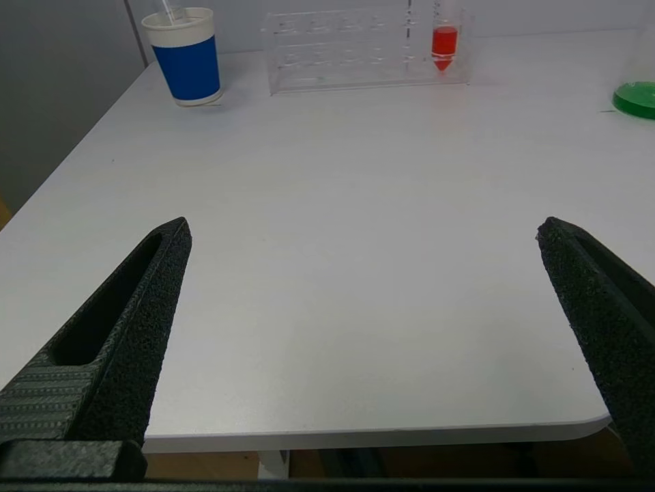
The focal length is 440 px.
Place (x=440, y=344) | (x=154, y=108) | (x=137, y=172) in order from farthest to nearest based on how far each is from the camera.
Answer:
(x=154, y=108) > (x=137, y=172) > (x=440, y=344)

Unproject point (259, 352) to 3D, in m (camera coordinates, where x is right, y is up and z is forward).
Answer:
(-0.039, -0.061, 0.254)

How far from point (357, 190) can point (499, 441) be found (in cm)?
21.7

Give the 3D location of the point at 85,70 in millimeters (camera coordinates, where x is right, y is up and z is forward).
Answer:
(-399, 289, 720)

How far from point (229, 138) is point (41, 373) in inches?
16.16

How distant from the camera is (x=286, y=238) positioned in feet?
1.076

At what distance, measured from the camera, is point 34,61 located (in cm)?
71.5

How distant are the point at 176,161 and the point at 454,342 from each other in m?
0.316

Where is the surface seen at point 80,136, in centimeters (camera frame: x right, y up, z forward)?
(-45.8, 20.4, 81.2)

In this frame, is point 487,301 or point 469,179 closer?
point 487,301

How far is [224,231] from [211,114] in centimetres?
22.6

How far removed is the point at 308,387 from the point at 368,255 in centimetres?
10.7

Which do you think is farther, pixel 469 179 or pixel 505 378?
pixel 469 179

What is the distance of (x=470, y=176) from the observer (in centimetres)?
37.2

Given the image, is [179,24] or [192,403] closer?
[192,403]

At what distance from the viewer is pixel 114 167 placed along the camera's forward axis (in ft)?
1.410

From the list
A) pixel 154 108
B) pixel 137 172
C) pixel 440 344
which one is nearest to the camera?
pixel 440 344

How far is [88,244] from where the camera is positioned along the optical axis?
0.341m

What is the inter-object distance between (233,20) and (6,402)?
690 mm

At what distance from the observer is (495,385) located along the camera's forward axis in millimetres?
227

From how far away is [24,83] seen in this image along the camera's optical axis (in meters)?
0.745

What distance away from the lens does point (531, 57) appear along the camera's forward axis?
22.49 inches

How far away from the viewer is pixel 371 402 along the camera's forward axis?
0.225m
